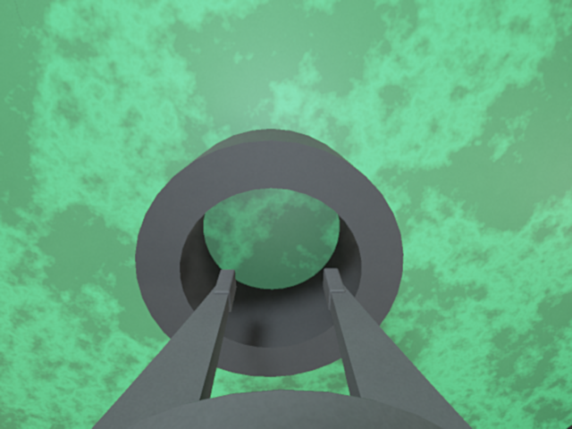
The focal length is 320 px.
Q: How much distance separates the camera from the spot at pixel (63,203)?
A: Along the camera's viewing axis, the spot at pixel (63,203) is 167 mm out.
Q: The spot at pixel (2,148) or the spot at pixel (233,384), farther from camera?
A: Measured from the camera, the farther of the spot at pixel (2,148) and the spot at pixel (233,384) is the spot at pixel (233,384).
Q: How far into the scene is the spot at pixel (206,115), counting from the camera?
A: The spot at pixel (206,115) lies at roughly 155 mm from the camera.
